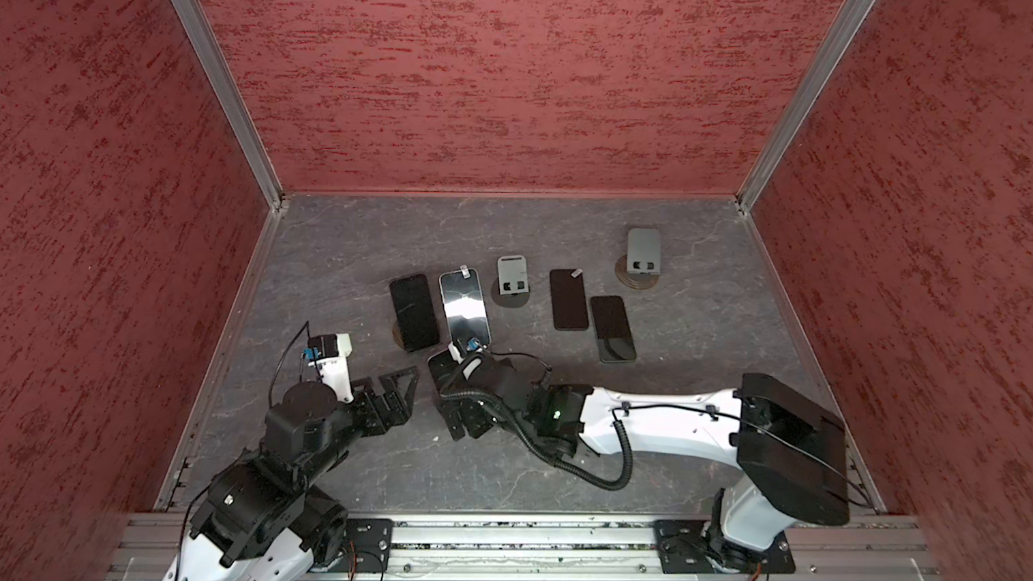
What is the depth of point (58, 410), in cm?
64.6
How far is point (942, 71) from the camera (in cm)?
73.3
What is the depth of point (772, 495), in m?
0.46
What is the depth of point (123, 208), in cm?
75.2
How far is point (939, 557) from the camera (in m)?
0.74
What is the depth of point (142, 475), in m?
0.81
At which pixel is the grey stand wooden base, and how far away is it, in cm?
(639, 270), 102.7 cm
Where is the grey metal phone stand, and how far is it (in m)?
(511, 288), 1.005 m
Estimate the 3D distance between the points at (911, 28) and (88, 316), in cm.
131.9
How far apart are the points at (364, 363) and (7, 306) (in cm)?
52.1
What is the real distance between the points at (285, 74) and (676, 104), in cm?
82.1
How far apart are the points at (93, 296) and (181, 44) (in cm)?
48.4
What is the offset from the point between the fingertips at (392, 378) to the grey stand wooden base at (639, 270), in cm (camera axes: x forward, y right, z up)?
28.8, 45.7, 14.5
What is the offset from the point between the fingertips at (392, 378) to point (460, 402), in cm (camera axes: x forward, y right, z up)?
-2.2, 10.3, -3.0
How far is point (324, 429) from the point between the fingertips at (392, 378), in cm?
19.9
